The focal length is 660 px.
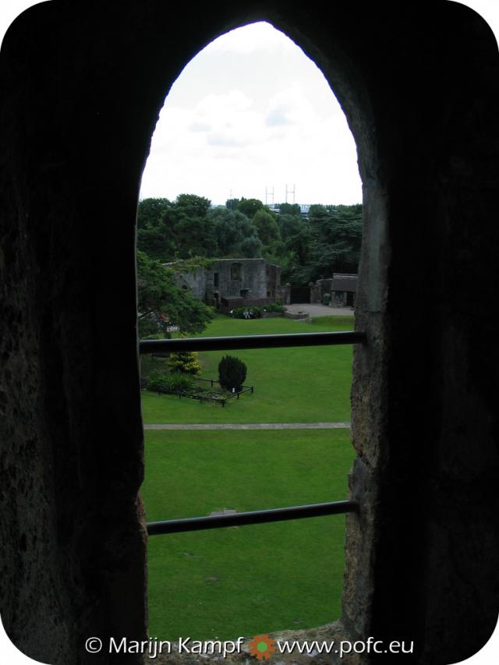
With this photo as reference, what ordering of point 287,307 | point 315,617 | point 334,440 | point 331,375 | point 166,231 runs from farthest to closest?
point 287,307 → point 166,231 → point 331,375 → point 334,440 → point 315,617

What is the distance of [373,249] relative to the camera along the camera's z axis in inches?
64.2

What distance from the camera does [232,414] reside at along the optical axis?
12594 millimetres

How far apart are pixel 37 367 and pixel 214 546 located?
5.80m

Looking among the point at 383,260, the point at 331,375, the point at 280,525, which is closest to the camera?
the point at 383,260

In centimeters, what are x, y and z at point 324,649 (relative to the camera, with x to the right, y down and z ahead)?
(20, 83, 174)

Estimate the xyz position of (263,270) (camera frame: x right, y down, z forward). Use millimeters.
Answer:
(494, -2257, 23938)

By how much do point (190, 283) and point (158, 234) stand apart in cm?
314

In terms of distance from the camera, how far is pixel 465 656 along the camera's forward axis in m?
1.71

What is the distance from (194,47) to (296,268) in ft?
80.2

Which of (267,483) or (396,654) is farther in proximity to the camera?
(267,483)

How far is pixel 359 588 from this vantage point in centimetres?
174

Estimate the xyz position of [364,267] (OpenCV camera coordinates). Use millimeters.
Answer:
(296, -167, 1705)

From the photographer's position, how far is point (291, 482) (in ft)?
28.3

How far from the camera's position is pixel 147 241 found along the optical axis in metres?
19.3

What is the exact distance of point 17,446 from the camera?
4.65 ft

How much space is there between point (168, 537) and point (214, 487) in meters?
1.65

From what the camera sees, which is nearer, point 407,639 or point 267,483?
point 407,639

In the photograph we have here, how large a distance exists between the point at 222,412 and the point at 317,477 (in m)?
4.05

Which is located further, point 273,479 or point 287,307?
point 287,307

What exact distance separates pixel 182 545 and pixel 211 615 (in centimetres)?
165

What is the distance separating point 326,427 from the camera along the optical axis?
11203mm

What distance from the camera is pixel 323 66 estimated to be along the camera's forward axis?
1.60 metres
